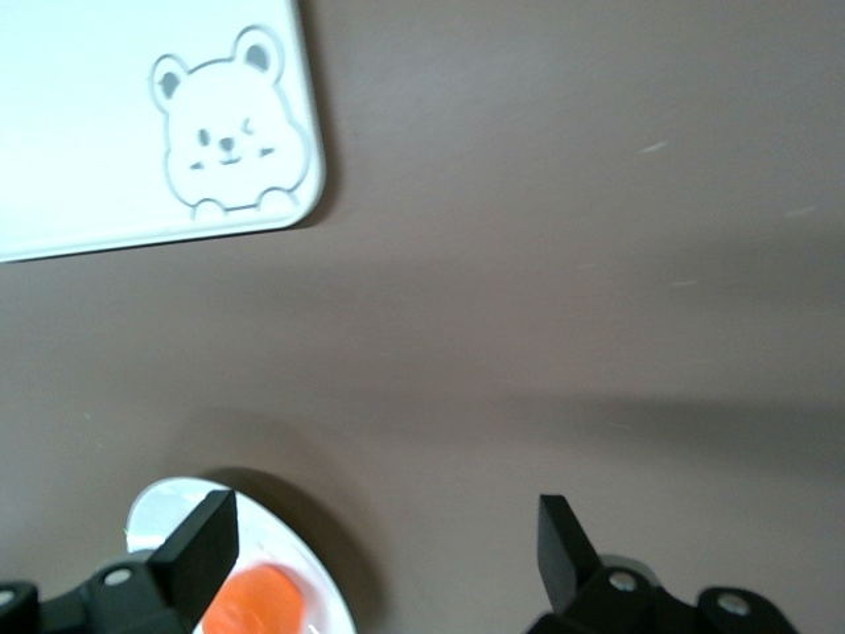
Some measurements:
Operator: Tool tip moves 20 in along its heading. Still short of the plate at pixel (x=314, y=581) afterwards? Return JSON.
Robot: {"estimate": false}
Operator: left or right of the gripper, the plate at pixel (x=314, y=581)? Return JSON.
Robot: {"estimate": "left"}
